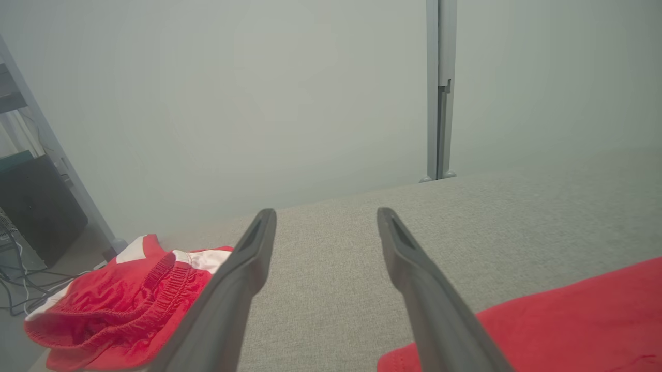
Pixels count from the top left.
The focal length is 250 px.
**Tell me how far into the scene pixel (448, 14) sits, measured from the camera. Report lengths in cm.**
From the lens, pixel (448, 14) is about 61 cm away.

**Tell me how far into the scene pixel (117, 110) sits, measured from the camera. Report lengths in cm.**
From the lens, pixel (117, 110) is about 61 cm away.

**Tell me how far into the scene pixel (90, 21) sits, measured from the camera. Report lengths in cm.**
From the lens, pixel (90, 21) is about 53 cm away.

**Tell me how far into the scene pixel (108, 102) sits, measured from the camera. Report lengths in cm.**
From the lens, pixel (108, 102) is about 60 cm away.

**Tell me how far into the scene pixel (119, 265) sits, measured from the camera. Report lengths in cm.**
From the lens, pixel (119, 265) is about 28 cm away.

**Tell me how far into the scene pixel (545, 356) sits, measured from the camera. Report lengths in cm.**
From the lens, pixel (545, 356) is about 16 cm away.

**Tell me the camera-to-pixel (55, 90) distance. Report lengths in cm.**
The range from the camera to pixel (55, 90) is 58 cm.

